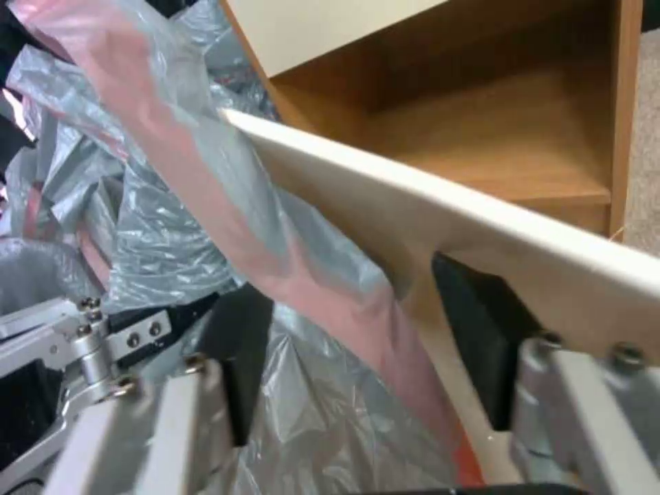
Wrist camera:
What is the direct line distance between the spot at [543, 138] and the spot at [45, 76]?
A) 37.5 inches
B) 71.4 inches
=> A) 37.5 inches
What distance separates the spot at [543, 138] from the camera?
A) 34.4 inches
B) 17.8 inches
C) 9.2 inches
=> B) 17.8 inches
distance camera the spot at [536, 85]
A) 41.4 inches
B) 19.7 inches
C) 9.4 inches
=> B) 19.7 inches
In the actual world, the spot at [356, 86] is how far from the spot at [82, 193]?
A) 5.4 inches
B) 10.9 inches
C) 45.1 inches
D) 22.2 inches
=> D) 22.2 inches
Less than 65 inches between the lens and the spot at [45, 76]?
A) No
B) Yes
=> B) Yes
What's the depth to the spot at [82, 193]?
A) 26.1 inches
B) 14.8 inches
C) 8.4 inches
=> A) 26.1 inches
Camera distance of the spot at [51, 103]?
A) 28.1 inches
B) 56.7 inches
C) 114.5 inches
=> A) 28.1 inches
